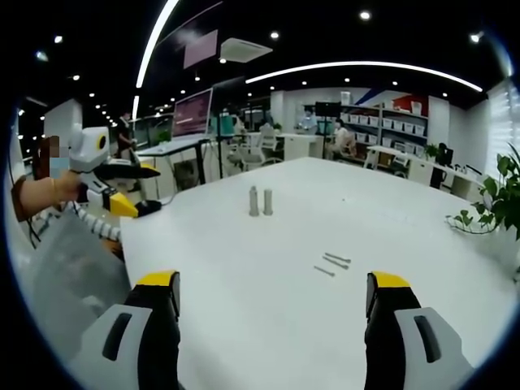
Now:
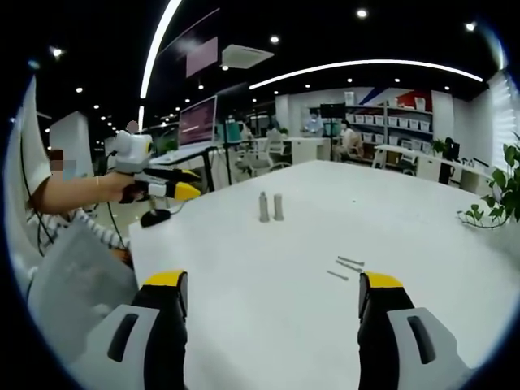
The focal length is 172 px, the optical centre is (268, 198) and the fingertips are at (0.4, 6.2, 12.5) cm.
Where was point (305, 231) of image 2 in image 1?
[294, 227]
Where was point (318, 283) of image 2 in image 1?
[307, 280]
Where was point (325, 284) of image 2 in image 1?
[314, 281]
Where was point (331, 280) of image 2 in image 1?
[318, 276]
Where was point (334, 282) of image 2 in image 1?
[321, 278]
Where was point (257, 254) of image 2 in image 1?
[246, 248]
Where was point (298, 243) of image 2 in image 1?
[287, 238]
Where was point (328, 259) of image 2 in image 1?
[316, 255]
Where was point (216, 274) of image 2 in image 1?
[206, 267]
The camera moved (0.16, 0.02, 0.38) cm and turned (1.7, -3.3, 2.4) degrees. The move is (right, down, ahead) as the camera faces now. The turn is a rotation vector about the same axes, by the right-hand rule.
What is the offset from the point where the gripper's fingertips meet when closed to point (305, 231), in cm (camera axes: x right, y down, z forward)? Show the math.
In image 1: (294, 227)
Lens distortion: small
Corrected for the turn = (294, 227) rotated by (-1.7, 3.3, -2.4) degrees = (306, 231)
Parallax in x = 306 - 305 = 1 px, too small to triangulate
Estimated depth: about 37.2 cm
Right of the camera: about 8.3 cm
Down from the camera: about 7.4 cm
From the fingertips = (right, down, depth) - fingertips = (8.3, 7.4, 37.2) - (0.4, 6.2, 12.5) = (7.9, 1.2, 24.7) cm
Between the fingers? no
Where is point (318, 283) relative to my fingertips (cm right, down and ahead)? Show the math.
In image 1: (307, 280)
Lens distortion: too large to triangulate
Estimated depth: about 23.4 cm
Right of the camera: about 7.7 cm
Down from the camera: about 13.2 cm
From the fingertips = (right, down, depth) - fingertips = (7.7, 13.2, 23.4) - (0.4, 6.2, 12.5) = (7.3, 7.0, 10.9) cm
Between the fingers? no
